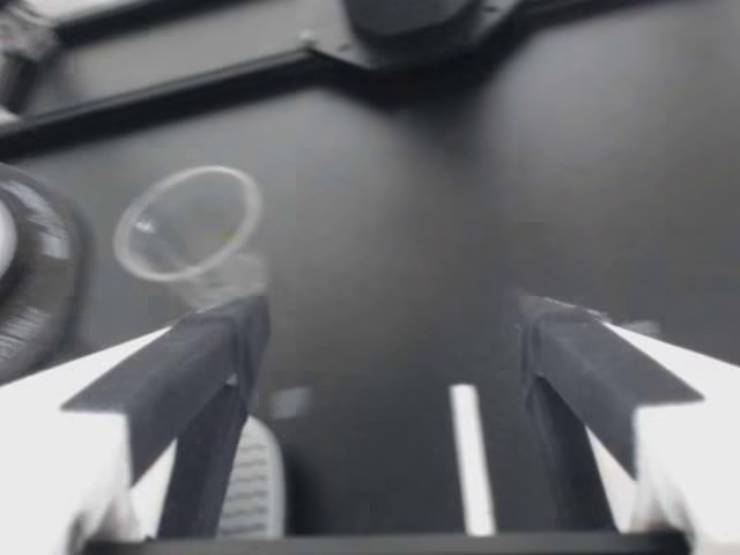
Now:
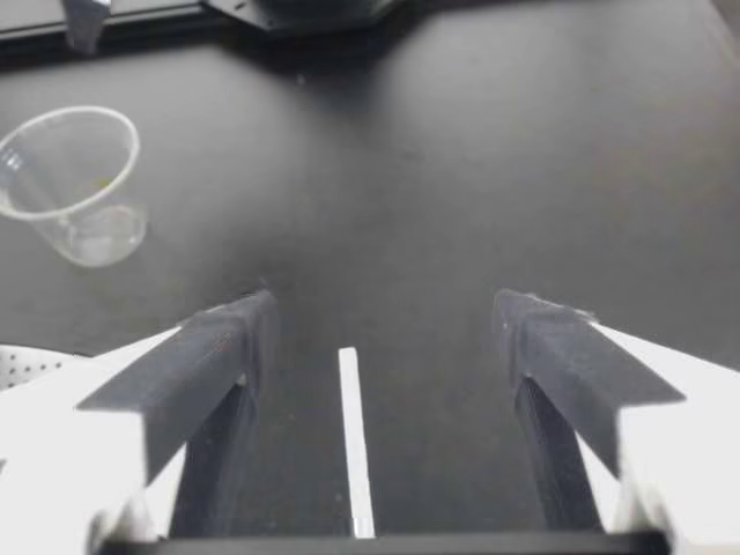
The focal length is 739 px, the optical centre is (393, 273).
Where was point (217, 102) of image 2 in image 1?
[328, 144]
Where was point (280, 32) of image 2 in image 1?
[384, 69]
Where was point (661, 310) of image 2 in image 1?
out of view
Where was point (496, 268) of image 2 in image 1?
[616, 295]
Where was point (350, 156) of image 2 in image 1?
[460, 188]
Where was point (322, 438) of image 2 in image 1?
[449, 479]
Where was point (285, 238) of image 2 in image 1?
[401, 277]
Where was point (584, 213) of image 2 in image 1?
[707, 230]
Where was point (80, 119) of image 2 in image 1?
[203, 180]
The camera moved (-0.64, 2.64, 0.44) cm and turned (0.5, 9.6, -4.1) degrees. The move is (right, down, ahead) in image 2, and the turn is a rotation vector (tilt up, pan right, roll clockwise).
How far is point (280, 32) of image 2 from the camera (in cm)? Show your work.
In image 1: (384, 69)
Lens distortion: small
Without the rotation = (384, 69) rotated by (-0.5, -9.6, 4.1) degrees = (274, 68)
Parallax in y = 68 - 32 = 36 px
Pixels from centre = 68 - 273 = -205 px
Depth = (focal length * move down - pixels from centre * move ahead) / parallax = (739 * 2.64 - (-205) * 0.44) / 36 = (1950.96 - (-90.2)) / 36 = 2041.16 / 36 = 56.7 cm
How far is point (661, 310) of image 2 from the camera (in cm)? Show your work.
In image 1: out of view, so can't triangulate
Depth ≈ 41.8 cm
